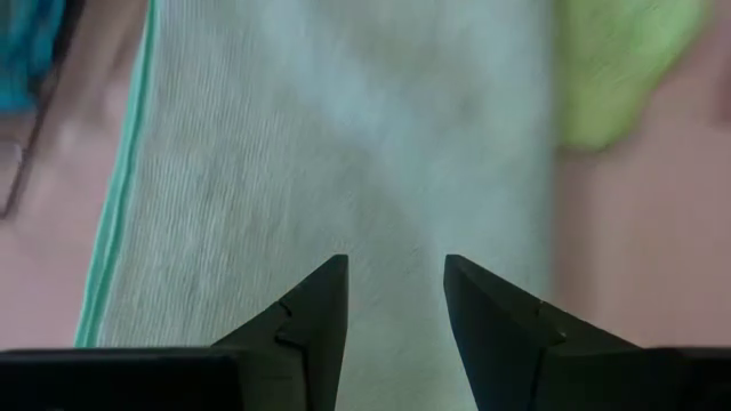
> Depth of the spot at pixel (x=355, y=47) from the viewer in millimeters?
~190 mm
> Camera distance of the spot at pixel (x=305, y=111) in millimeters?
~183 mm
> Estimate the true distance between the spot at pixel (x=561, y=244) and the spot at pixel (x=305, y=111). [millimeters]
~137 mm
> I want to know how far the spot at pixel (x=561, y=244) is from the camera. [millimeters]
~169 mm
> So how far away from us is the spot at pixel (x=59, y=283) in this picture in millimeters?
~169 mm
